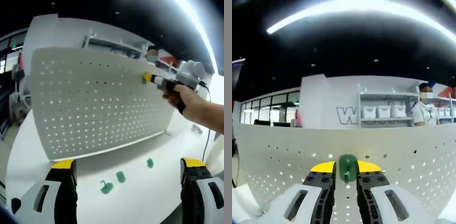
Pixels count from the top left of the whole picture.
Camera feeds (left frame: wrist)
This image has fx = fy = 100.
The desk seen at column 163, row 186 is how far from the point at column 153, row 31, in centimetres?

roughly 353.3 centimetres

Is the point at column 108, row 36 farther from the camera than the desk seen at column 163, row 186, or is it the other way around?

the point at column 108, row 36

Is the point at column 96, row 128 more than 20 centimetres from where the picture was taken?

yes

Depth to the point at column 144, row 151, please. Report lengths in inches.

roughly 16.8 inches

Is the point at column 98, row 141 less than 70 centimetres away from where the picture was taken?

yes

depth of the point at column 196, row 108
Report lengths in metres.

roughly 0.158 metres

